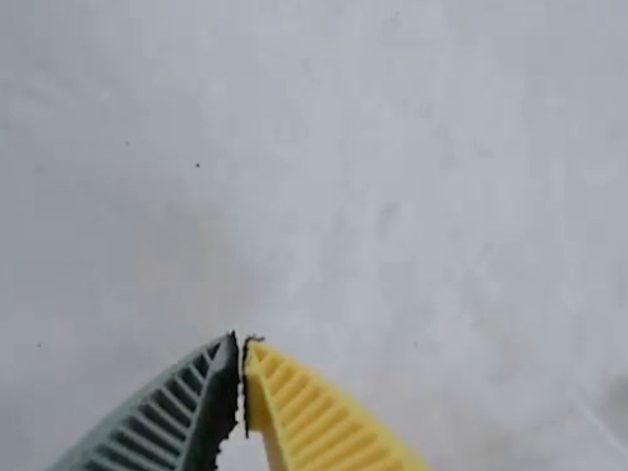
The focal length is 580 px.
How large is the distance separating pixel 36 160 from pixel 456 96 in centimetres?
11.4

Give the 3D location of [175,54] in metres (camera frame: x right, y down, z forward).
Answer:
(-0.038, -0.049, 0.157)

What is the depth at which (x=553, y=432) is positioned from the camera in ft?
0.496

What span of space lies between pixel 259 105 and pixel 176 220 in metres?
0.038

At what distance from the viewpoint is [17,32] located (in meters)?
0.157

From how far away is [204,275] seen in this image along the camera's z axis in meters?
0.152

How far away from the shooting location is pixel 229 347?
12.7cm

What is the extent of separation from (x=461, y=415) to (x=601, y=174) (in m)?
0.073

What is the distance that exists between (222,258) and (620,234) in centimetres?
10.4

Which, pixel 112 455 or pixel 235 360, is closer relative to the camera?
pixel 112 455

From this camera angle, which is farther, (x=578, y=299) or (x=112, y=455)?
(x=578, y=299)

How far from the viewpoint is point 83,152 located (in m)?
0.154

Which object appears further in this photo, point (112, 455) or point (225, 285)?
point (225, 285)

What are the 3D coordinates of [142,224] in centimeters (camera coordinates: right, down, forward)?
(-4.6, -0.3, 15.3)

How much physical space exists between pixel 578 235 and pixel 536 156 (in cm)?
2.3

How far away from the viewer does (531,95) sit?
158 millimetres

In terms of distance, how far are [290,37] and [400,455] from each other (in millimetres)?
111

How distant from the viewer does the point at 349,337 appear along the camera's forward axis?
15.2 centimetres

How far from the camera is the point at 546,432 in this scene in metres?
0.151

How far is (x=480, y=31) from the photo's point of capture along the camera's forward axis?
16.0 cm

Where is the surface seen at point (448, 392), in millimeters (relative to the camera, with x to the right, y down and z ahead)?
(35, 41, 151)
